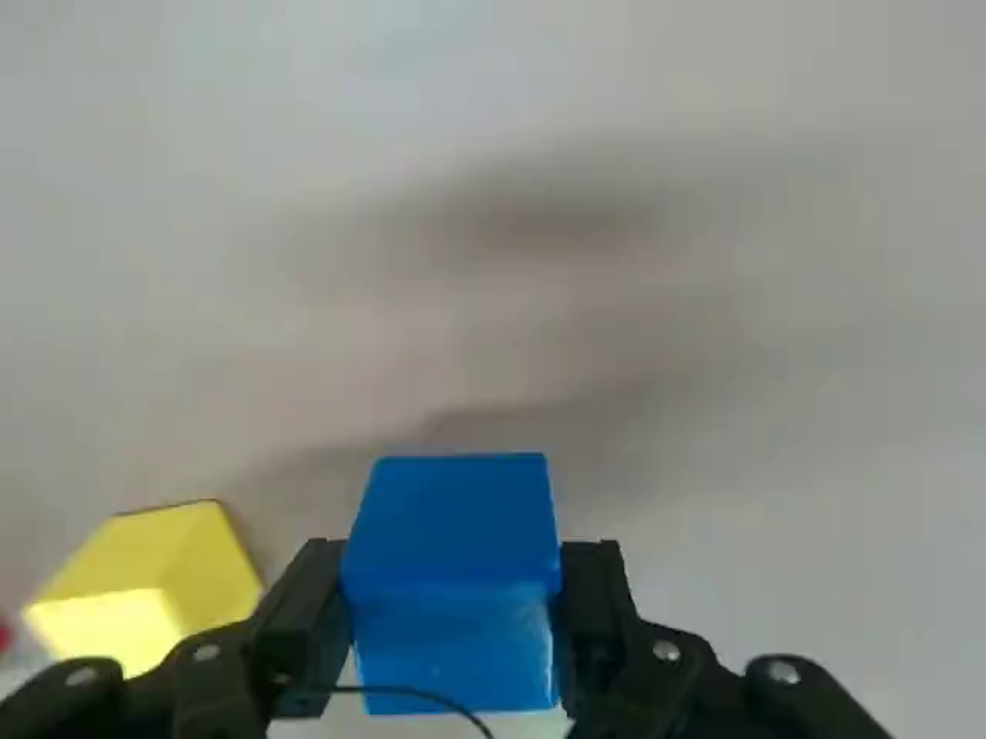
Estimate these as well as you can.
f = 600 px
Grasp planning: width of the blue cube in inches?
1.7 inches

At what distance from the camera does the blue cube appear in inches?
4.7 inches

